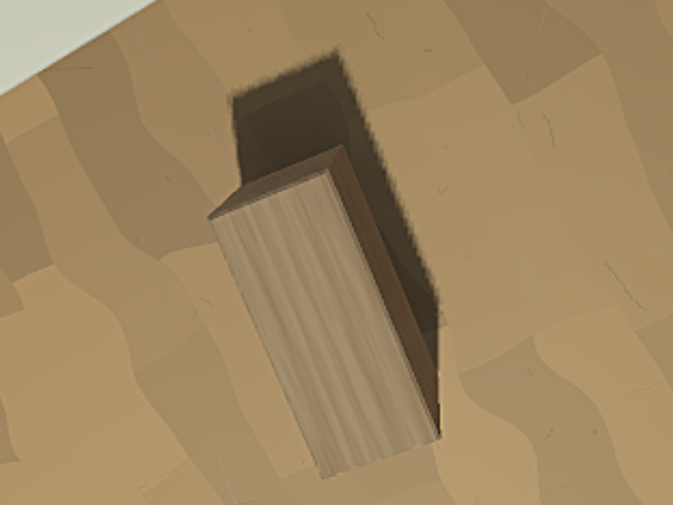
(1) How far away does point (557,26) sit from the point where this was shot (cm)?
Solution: Estimated at 32.2cm.
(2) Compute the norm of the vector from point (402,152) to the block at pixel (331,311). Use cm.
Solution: roughly 7.0cm
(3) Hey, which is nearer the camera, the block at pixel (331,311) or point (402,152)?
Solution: The block at pixel (331,311), by the look of it.
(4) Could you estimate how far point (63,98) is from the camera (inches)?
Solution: 13.4in, roughly.
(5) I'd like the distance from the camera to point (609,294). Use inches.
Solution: Roughly 13.4in from the viewpoint.
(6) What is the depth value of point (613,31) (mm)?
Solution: Depth: 321mm.
